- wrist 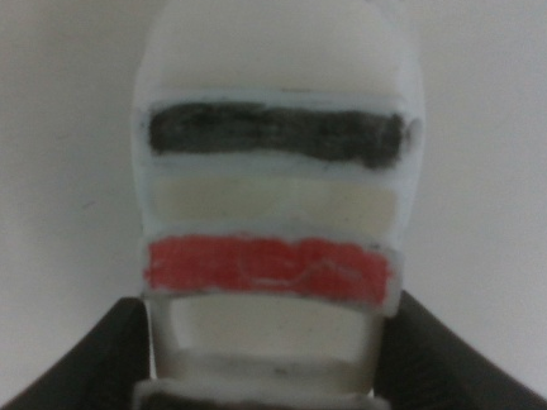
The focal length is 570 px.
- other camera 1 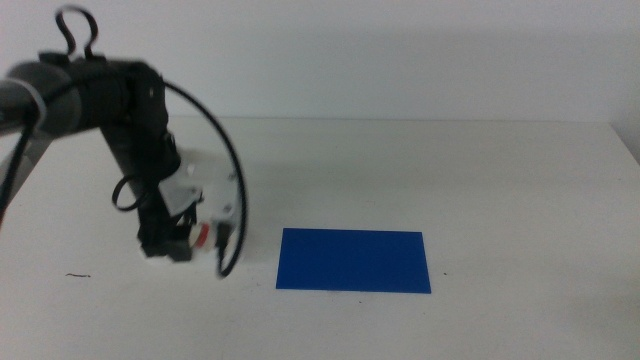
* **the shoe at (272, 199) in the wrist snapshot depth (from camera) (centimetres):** 10.3
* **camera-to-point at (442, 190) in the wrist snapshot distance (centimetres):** 15.3
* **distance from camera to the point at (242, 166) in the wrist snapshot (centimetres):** 10.2
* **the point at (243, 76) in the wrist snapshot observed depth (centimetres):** 10.1
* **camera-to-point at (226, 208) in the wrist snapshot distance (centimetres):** 10.3
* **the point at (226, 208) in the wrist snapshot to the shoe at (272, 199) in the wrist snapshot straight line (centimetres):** 0.9
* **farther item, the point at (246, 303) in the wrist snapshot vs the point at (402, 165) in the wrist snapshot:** point at (402, 165) in the wrist snapshot
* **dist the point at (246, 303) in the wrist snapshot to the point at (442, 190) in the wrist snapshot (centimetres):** 7.4
